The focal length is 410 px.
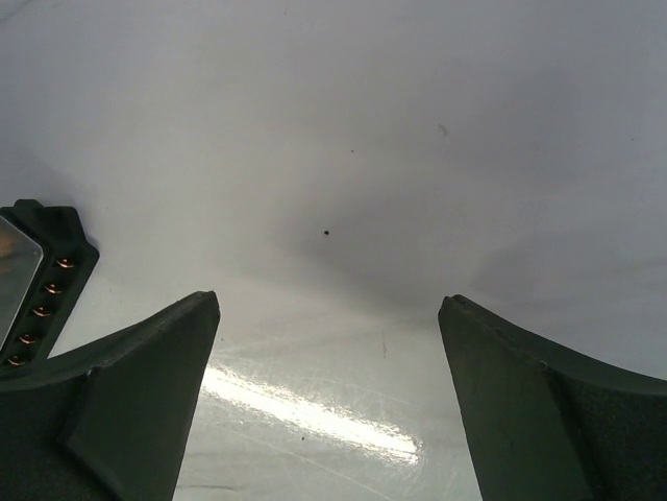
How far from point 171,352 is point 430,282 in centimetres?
10.4

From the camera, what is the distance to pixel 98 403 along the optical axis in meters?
0.075

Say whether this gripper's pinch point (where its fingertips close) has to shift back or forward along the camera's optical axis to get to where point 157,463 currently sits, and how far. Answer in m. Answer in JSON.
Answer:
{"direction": "back", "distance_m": 0.048}

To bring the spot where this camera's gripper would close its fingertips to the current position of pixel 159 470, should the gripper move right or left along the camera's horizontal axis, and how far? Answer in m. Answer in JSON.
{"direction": "left", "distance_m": 0.039}

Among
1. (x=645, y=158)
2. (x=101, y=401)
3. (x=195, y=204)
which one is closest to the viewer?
(x=101, y=401)

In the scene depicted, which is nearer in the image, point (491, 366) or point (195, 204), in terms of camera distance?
point (491, 366)

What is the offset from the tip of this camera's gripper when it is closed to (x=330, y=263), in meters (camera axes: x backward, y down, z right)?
(-0.031, -0.013, 0.003)

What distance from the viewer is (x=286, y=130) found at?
180mm

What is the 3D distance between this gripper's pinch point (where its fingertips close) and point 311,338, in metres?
0.042

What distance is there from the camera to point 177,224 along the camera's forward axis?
7.78 inches

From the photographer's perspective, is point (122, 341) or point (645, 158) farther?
point (645, 158)

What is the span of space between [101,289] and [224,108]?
0.374 ft

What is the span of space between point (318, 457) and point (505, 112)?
169 mm

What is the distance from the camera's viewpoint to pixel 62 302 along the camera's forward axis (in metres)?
0.203

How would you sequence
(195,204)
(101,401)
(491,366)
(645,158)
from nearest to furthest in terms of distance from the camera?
(101,401) < (491,366) < (645,158) < (195,204)

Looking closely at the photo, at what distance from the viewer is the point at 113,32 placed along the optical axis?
0.198 m

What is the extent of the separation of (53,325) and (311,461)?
14.7 cm

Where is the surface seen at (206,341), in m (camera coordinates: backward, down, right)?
(-0.139, 0.030, -0.044)

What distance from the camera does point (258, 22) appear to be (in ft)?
0.587

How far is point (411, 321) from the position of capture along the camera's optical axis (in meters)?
0.173

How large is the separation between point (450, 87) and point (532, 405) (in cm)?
12.5

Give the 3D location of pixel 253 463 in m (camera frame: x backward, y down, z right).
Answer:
(-0.197, 0.102, -0.040)

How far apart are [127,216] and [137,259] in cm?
2.2

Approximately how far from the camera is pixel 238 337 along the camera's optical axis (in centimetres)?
19.4

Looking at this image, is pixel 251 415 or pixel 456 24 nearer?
pixel 456 24

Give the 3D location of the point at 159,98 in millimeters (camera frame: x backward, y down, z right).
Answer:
(-194, -74, -84)

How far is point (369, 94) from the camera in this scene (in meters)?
0.170
